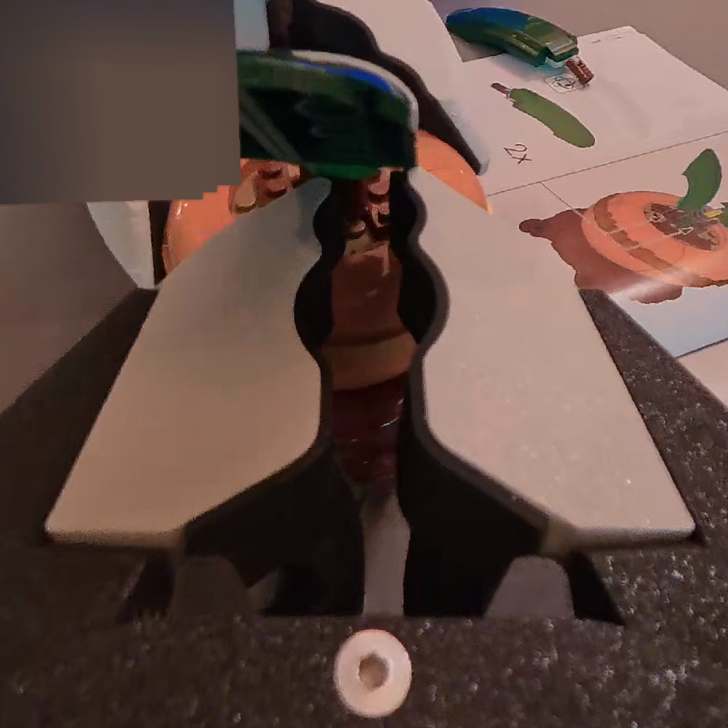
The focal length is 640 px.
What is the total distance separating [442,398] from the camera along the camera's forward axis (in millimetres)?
79

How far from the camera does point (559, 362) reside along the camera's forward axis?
0.08 m

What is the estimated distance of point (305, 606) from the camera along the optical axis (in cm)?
17.0

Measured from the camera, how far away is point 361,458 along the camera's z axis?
0.17 meters

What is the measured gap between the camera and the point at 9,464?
74 millimetres

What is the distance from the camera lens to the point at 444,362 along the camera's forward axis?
0.274 feet

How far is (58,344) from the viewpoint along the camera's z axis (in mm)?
219

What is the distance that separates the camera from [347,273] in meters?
0.14
